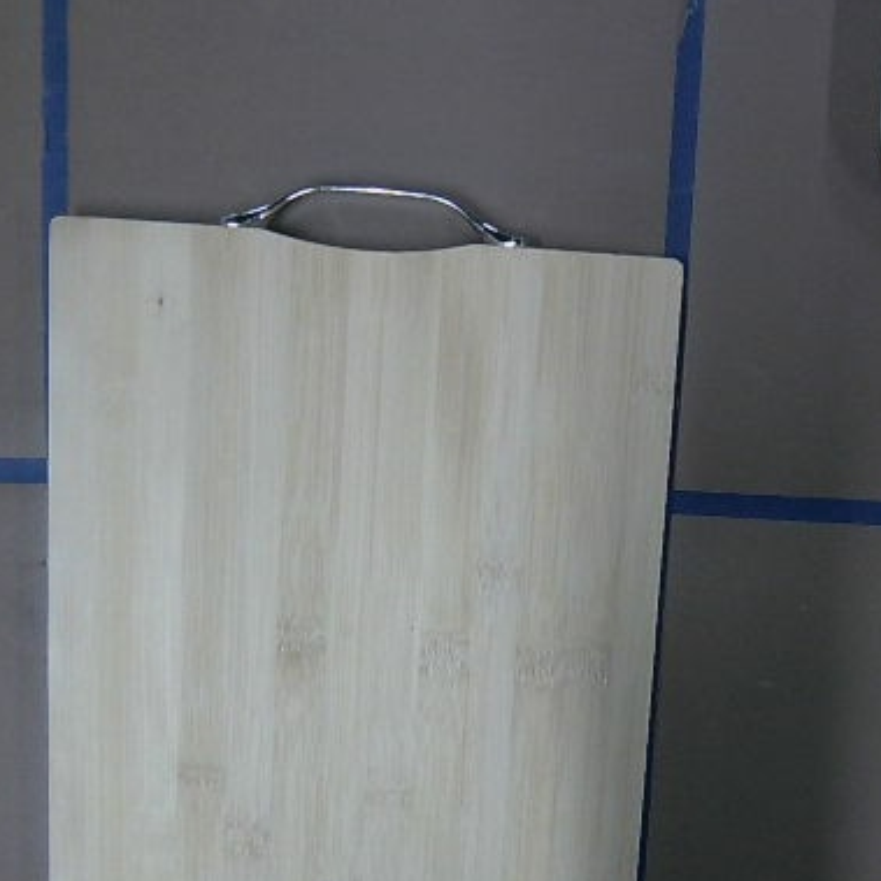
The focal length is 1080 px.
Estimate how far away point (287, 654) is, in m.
0.43
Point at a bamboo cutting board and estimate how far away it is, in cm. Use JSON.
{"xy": [352, 635], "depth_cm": 43.1}
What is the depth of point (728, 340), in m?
0.43
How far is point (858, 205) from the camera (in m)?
0.42
